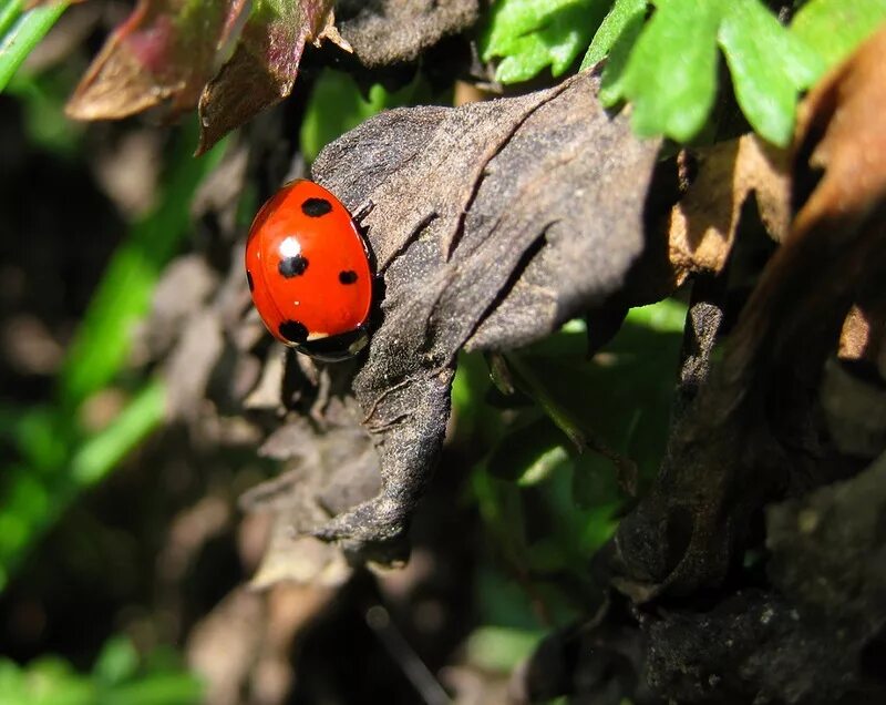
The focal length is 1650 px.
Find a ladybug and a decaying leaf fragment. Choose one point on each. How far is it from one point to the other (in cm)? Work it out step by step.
Ladybug: pixel (310, 272), depth ≈ 6.9 cm
Decaying leaf fragment: pixel (476, 253), depth ≈ 5.9 cm
Offset in the image plane ≈ 0.7 cm
Depth offset = 6.9 - 5.9 = 1.0 cm
Distance = √(offset in the image plane² + depth offset²) = √(0.7² + 1.0²) = 1.2 cm
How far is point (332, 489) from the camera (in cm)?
7.2
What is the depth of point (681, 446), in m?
0.059
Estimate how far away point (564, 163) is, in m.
0.057
